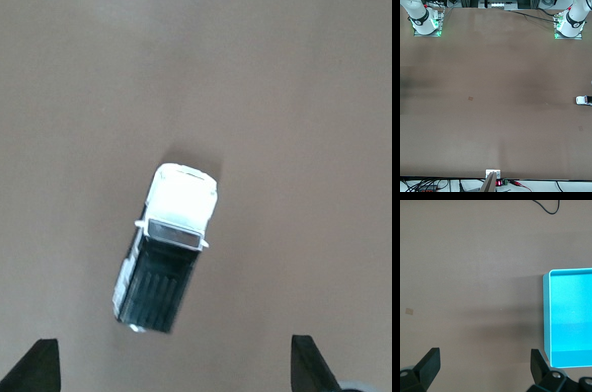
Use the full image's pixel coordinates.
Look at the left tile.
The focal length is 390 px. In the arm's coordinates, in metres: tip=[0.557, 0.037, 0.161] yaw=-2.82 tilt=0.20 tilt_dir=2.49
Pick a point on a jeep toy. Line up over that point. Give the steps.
Jeep toy: at (165, 246)
Spot straight below the gripper: (167, 240)
Gap right in the image ≈ -0.002 m
Gap up in the image ≈ -0.005 m
Image right, in the arm's axes = (cos(yaw), sin(yaw)) = (cos(-2.82), sin(-2.82)) = (-0.949, -0.316)
Image up, in the arm's axes = (-sin(yaw), cos(yaw)) = (0.316, -0.949)
Move = gap right × image right + gap up × image up = -0.002 × (-0.949, -0.316) + (-0.005) × (0.316, -0.949) = (0.000, 0.005) m
Goal = tip + move = (0.557, 0.037) + (0.000, 0.005) = (0.557, 0.042) m
Length of the move = √(0.000² + 0.005²) = 0.005 m
Lined up already (within 0.02 m)? 0.005 < 0.02, so yes
